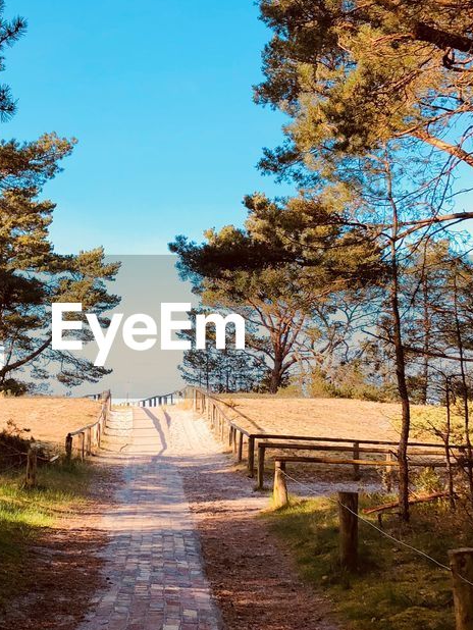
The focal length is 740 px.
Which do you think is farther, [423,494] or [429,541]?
[423,494]

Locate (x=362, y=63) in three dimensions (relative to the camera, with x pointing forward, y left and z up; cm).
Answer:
(969, -157, 319)

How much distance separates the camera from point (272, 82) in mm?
12545

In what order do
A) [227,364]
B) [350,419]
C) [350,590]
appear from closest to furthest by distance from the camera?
[350,590] → [350,419] → [227,364]

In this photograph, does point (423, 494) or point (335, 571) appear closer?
point (335, 571)

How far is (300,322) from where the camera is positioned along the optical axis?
4290 centimetres

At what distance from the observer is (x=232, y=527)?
11.9m

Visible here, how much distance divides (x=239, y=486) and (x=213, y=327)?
3382 centimetres

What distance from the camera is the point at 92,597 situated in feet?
25.0

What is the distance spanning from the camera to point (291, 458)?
50.1ft

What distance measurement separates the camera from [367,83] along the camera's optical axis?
971 centimetres

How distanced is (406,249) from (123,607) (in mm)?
6288

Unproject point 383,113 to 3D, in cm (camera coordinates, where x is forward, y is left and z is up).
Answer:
(991, -187, 261)

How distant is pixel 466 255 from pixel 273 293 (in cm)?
583

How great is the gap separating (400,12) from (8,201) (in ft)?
51.3

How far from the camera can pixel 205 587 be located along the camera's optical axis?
8.27 m

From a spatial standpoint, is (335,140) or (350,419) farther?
(350,419)

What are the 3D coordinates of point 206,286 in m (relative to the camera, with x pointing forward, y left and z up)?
(39.07, 1.67, 1.46)

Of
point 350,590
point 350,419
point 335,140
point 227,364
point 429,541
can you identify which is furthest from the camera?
point 227,364

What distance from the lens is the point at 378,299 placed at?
10934 mm

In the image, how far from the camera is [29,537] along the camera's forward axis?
32.8 feet

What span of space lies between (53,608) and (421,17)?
22.4 feet

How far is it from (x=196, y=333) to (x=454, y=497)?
129 ft
